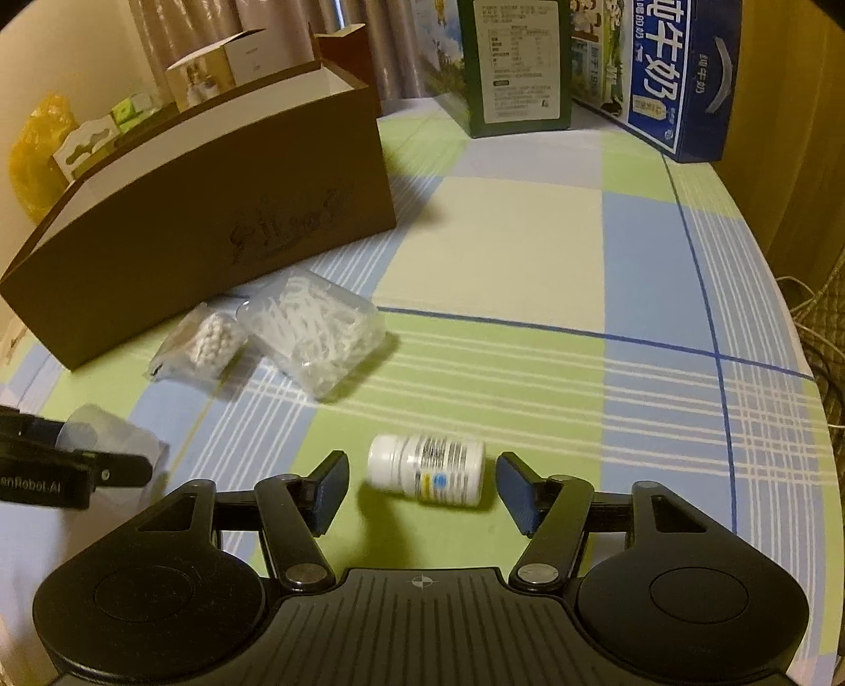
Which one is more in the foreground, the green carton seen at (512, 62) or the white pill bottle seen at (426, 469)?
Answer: the white pill bottle
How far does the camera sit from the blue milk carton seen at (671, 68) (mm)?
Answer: roughly 262mm
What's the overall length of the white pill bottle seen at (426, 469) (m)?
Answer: roughly 0.042m
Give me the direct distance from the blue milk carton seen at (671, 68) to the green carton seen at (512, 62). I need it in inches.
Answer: roughly 7.0in
